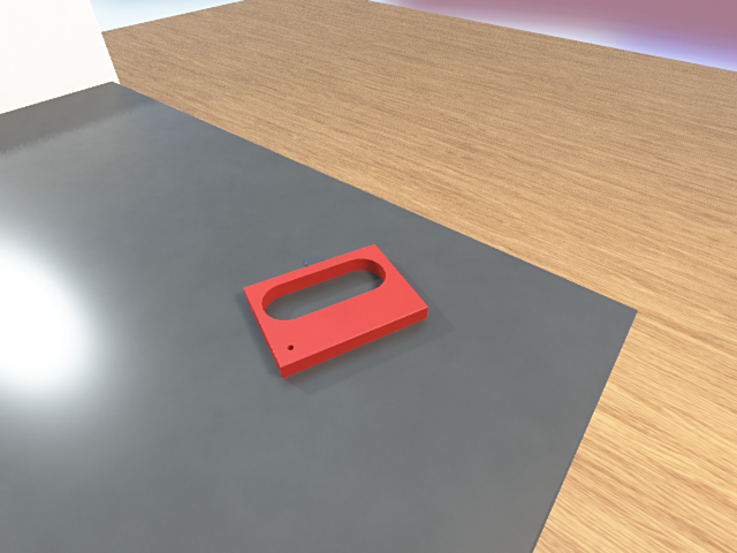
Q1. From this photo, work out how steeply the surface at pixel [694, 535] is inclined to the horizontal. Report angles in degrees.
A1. 0

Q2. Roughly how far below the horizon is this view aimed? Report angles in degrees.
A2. 43

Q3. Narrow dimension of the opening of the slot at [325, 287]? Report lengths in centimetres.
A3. 4.8

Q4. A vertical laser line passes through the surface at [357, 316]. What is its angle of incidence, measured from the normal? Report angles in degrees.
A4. 0

